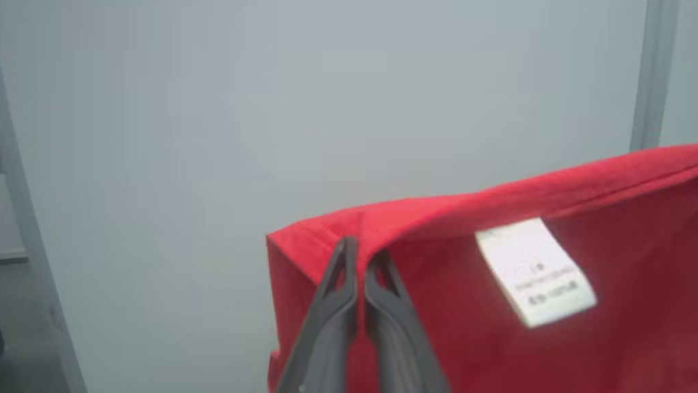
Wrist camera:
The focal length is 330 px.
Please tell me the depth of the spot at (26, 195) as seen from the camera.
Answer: 0.41 m
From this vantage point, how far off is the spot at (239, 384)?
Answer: 0.53 m
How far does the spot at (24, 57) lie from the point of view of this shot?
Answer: 0.37 m
